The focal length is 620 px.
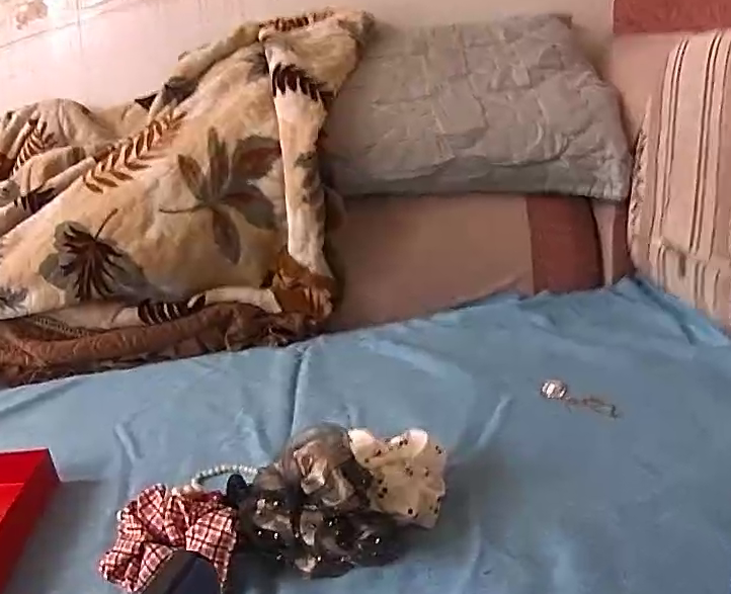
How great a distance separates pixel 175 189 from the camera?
70.3cm

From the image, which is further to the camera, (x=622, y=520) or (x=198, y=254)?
(x=198, y=254)

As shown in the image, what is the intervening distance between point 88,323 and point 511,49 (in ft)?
2.228

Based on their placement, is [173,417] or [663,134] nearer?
[173,417]

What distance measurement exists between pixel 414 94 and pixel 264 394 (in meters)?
0.418

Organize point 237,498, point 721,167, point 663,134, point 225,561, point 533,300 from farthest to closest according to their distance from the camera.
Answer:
point 533,300, point 663,134, point 721,167, point 237,498, point 225,561

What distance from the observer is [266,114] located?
730 mm

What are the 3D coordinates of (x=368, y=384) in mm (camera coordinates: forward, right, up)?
(616, 2, -86)

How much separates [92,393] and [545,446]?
1.681 feet

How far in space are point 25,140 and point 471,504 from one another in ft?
3.083

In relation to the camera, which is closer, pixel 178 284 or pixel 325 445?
pixel 325 445

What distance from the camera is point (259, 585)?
14.40 inches

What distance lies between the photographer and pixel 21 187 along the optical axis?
32.53 inches

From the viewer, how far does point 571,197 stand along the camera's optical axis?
0.792m

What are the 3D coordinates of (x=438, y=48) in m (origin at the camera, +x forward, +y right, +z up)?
(0.850, 0.094, 0.364)

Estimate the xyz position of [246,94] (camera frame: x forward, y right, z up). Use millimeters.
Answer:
(764, -159, 261)

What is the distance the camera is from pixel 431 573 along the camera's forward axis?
13.95 inches

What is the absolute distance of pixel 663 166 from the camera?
657mm

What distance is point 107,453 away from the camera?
548mm

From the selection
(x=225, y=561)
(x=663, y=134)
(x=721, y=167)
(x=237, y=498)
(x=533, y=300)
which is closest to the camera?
(x=225, y=561)

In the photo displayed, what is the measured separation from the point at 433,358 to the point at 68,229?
1.544ft

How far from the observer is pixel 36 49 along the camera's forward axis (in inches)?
37.54

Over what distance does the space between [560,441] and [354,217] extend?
40.3 cm
